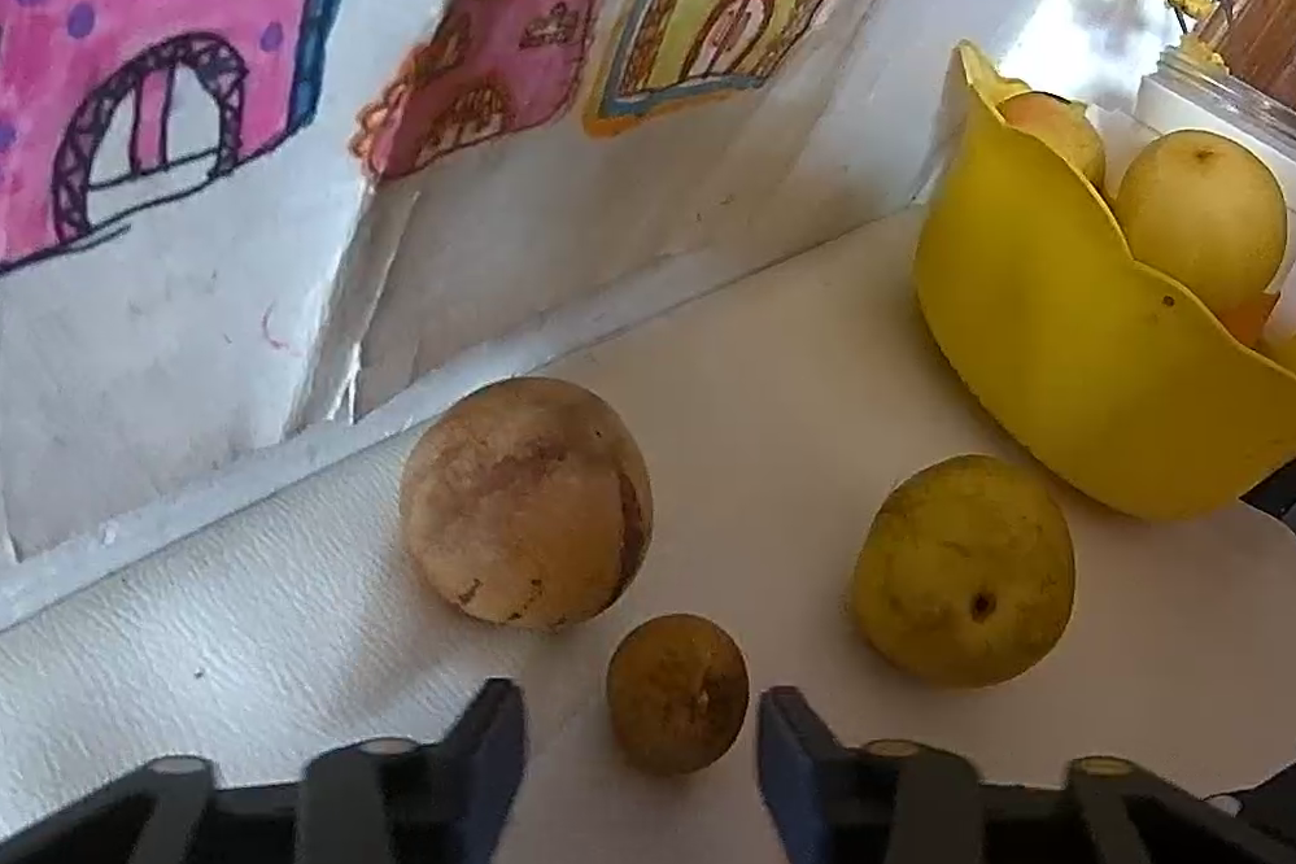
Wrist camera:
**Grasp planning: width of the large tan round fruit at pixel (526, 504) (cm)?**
4.5

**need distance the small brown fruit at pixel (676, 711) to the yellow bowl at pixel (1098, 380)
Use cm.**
19.6

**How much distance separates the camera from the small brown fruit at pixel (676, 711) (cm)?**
16.6

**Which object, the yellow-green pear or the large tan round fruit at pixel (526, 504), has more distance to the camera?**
yellow-green pear

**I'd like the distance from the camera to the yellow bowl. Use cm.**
28.3

